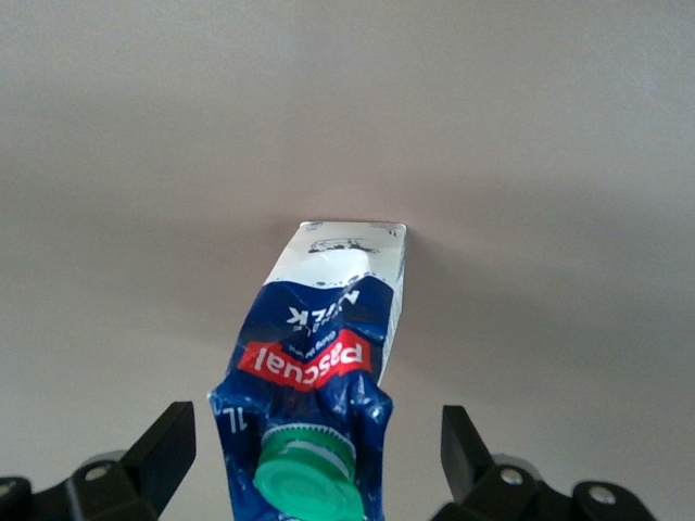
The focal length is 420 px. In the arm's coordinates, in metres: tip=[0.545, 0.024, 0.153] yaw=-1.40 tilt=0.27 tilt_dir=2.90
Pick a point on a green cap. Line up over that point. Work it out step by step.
Green cap: pixel (305, 474)
Where the gripper would land: (322, 415)
Gap right in the image ≈ 0.003 m
Gap up in the image ≈ 0.016 m, ignoring height (the point only appears below the landing spot because of the viewpoint)
Image right, in the arm's axes = (cos(yaw), sin(yaw)) = (cos(-1.40), sin(-1.40)) = (0.170, -0.985)
Image up, in the arm's axes = (-sin(yaw), cos(yaw)) = (0.985, 0.170)
Move = gap right · image right + gap up · image up = 0.003 · (0.170, -0.985) + 0.016 · (0.985, 0.170) = (0.016, 0.000) m
New position = tip + move = (0.545, 0.024) + (0.016, 0.000) = (0.561, 0.024) m
Distance to move = √(0.016² + 0.000²) = 0.016 m
Lined up before the move (within 0.02 m)? 0.016 < 0.02, so yes
